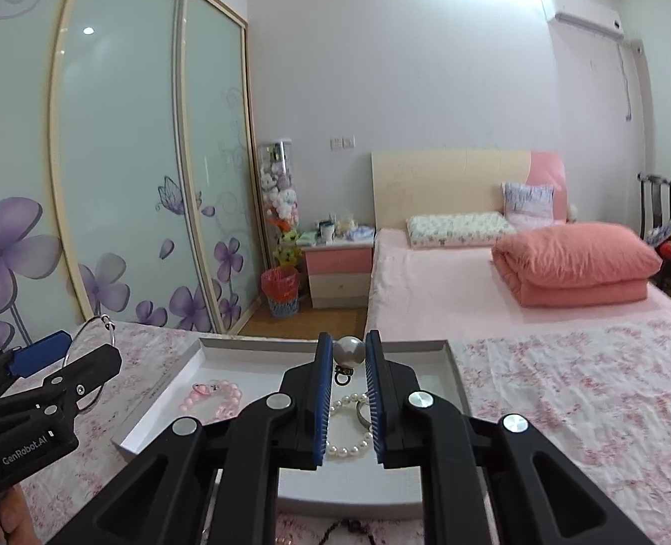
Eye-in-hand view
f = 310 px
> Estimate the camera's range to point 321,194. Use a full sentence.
From where the picture was taken, point 321,194 is about 2.24 m away.
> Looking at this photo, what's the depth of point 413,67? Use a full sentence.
From where the picture was taken, point 413,67 is about 1.80 m away.
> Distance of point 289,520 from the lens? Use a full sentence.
The photo places point 289,520 at a depth of 0.18 m.
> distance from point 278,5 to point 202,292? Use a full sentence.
The real-world distance between point 278,5 and point 202,292 is approximately 2.24 m.
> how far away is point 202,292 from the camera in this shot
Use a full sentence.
Relative to the camera, point 202,292 sits at a depth of 1.63 m.
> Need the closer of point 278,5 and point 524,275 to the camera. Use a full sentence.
Of point 278,5 and point 524,275, the shallower in depth is point 524,275.
